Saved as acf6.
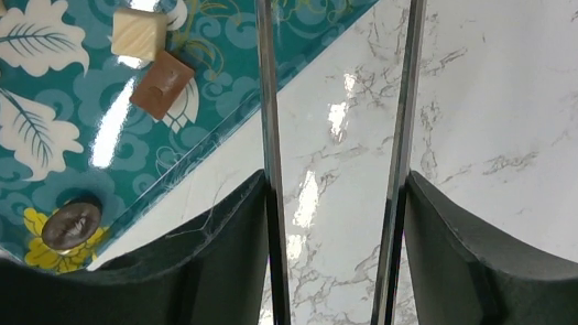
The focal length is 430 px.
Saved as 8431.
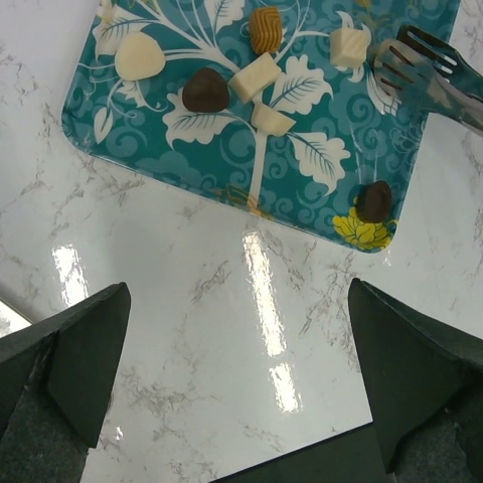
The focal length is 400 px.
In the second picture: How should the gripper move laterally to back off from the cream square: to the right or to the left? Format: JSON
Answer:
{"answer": "left"}
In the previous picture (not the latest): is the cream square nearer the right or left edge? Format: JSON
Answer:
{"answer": "left"}
